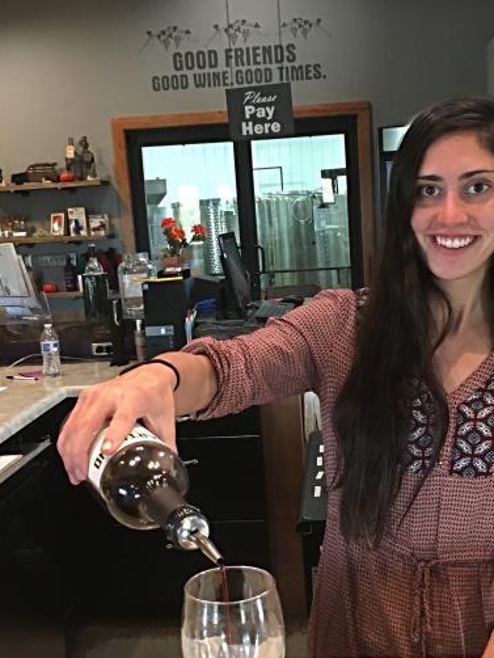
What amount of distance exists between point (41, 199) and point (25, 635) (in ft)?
16.5

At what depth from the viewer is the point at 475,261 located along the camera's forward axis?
1.40 meters

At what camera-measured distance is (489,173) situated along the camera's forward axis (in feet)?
4.51

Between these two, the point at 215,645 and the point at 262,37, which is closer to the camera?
the point at 215,645

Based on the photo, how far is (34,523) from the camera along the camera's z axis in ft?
9.19

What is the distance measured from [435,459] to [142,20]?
6341 millimetres

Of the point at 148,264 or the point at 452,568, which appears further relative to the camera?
the point at 148,264

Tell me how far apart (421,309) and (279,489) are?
6.72 ft

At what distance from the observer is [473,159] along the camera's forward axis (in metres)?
1.37

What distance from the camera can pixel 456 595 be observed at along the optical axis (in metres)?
1.42

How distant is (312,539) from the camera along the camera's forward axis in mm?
2164

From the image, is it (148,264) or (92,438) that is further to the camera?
(148,264)

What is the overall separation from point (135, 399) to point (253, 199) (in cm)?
631

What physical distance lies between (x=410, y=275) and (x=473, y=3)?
5956mm

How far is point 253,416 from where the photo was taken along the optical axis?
3.25 m

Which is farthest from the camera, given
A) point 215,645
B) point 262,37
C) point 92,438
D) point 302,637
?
point 262,37

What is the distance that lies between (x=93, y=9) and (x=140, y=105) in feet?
2.63

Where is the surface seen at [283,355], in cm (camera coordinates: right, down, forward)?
(6, 5, 147)

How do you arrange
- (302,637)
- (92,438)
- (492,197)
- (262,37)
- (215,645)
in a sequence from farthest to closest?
(262,37) → (302,637) → (492,197) → (92,438) → (215,645)

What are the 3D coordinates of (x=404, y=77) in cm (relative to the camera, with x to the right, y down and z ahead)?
(122, -193, 688)

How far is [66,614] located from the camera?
3130 mm

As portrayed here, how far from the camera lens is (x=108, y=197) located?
23.5 ft

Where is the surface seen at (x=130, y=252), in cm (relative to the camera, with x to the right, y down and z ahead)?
(-94, -61, 719)
